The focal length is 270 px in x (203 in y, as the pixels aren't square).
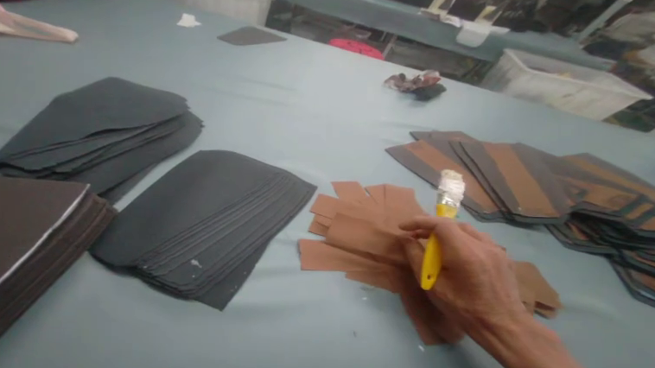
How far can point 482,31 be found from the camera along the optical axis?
201.1cm

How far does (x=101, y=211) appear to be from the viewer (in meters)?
0.242

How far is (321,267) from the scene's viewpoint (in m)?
0.298

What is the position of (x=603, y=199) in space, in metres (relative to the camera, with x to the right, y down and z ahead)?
(0.411, 0.035, 0.496)

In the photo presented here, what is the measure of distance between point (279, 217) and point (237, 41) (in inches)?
29.63

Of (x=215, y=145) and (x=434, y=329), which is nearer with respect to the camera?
(x=434, y=329)

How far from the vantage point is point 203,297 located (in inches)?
8.89

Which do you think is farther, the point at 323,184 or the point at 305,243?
the point at 323,184

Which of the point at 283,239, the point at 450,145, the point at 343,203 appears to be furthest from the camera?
the point at 450,145

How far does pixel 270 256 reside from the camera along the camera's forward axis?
28.7 cm

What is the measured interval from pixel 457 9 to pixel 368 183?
103.51 inches

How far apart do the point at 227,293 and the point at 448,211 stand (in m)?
0.242

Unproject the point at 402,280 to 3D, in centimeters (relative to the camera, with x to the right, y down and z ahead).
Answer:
(8.1, 14.5, 31.4)

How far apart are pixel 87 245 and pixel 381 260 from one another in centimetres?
31.0

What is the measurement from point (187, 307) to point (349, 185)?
0.297m

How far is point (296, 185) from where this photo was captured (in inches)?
14.39

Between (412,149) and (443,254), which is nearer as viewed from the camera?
(443,254)

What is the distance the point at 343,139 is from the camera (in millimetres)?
526

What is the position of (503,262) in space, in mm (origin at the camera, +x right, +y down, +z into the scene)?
(150, 92, 262)

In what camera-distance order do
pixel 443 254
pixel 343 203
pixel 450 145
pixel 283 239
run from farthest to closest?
pixel 450 145, pixel 343 203, pixel 283 239, pixel 443 254

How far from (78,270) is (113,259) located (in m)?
0.035

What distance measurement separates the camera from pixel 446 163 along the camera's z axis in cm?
53.1

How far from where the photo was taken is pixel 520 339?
0.226 m
